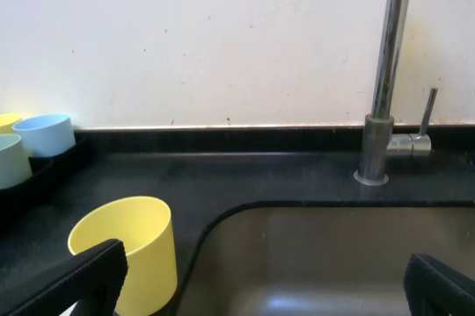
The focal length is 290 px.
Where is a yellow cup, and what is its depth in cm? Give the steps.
Location: (130, 219)
Opposite edges: (102, 206), (171, 296)
Size in the image = √((171 − 102)² + (296 − 206)²) = 113 px
Actual size ≈ 9.9 cm
Distance = focal length × actual size ÷ size in the image = 290 × 9.9 ÷ 113 = 25.4 cm
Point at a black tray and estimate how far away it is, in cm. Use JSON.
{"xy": [11, 201], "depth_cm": 36.2}
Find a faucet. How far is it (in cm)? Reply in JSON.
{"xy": [384, 145], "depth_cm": 38.4}
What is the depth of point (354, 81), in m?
0.455
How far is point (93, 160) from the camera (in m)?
0.521
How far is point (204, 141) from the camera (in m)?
0.502
